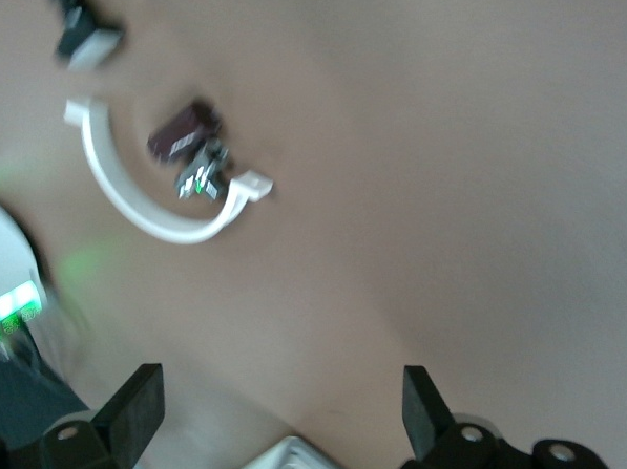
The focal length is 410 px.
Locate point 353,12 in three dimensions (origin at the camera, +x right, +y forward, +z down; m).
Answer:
(0.024, 0.249, -0.137)

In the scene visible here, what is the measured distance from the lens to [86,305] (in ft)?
1.769

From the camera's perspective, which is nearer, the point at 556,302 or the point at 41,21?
the point at 556,302

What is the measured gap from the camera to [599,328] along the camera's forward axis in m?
0.286

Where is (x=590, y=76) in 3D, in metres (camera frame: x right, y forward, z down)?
(0.150, 0.220, -0.086)

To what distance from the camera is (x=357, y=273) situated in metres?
0.343

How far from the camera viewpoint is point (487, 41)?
0.756 feet

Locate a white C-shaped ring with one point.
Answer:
(147, 203)

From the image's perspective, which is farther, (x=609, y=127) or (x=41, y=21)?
(x=41, y=21)

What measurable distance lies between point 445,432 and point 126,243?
414mm

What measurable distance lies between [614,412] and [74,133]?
52.8 centimetres

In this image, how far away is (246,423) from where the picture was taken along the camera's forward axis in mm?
525

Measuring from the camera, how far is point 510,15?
0.221 metres

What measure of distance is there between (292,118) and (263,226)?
4.04 inches

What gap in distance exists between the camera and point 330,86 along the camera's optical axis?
0.907 feet

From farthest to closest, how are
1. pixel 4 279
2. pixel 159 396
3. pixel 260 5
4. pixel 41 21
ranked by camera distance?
pixel 4 279
pixel 41 21
pixel 260 5
pixel 159 396

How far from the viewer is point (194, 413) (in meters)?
0.567

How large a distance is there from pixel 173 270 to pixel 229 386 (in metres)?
0.170
